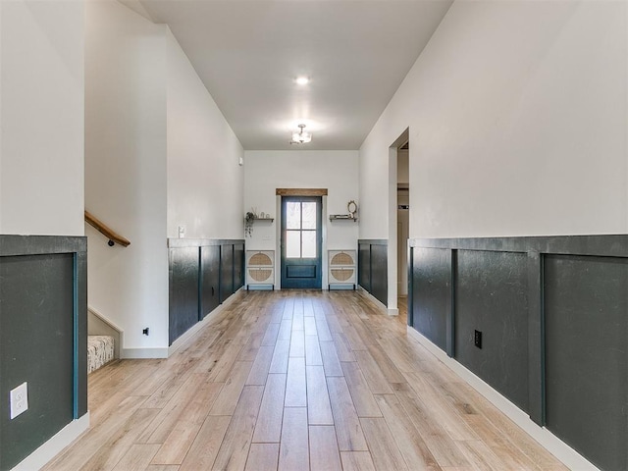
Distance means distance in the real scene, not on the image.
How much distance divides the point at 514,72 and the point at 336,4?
151 centimetres

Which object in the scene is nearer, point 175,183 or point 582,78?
point 582,78

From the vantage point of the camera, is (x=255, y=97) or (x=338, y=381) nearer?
(x=338, y=381)

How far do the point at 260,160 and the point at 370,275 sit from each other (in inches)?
129

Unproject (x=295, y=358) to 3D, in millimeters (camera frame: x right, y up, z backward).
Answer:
(-149, -1013, -2990)

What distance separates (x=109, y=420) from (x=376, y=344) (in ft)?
7.33

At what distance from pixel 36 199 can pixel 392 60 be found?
333 cm

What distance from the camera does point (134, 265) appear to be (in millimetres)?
3041

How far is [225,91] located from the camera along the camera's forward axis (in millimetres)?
4457

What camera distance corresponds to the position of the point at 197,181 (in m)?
4.00

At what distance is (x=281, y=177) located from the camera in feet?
24.5

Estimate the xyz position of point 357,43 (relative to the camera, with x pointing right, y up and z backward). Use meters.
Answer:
(0.40, 1.77, -3.35)

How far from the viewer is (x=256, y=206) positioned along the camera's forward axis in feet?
24.4

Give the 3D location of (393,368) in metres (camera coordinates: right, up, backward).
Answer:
(0.61, -1.02, -2.78)

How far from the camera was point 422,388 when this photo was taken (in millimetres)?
2400

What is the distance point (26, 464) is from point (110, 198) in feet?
6.75

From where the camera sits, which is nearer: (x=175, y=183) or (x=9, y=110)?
(x=9, y=110)

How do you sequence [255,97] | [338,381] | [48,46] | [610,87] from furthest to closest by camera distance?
[255,97]
[338,381]
[48,46]
[610,87]

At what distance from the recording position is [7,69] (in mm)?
1376

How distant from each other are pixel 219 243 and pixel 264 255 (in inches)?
96.4

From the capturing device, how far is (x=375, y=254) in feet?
19.2

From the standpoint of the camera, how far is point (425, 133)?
3445 millimetres

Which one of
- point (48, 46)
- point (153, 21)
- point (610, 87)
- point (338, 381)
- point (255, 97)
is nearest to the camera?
point (610, 87)
